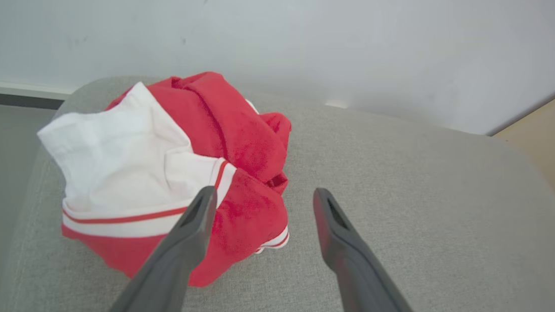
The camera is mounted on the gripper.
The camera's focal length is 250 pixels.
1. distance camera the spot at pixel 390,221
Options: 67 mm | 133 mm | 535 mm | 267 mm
267 mm
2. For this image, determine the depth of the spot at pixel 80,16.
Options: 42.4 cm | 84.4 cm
42.4 cm
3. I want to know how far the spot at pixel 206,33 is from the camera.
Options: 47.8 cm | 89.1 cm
47.8 cm
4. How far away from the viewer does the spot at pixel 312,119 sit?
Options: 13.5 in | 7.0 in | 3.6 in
13.5 in
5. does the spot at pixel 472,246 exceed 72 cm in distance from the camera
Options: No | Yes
No
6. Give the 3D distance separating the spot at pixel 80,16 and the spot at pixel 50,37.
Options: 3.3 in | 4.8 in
3.3 in
